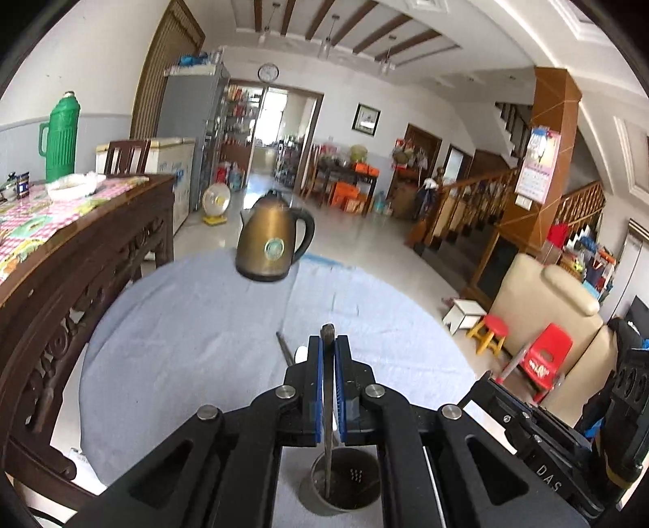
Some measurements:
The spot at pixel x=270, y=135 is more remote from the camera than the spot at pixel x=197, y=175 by 1.7 m.
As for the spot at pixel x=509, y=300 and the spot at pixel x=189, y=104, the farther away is the spot at pixel x=189, y=104.
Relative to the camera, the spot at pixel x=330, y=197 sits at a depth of 4.3 m.
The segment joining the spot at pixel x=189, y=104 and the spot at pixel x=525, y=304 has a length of 3.7 m.
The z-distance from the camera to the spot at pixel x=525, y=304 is 1.4 m.
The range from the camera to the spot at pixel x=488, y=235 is 2.8 m.
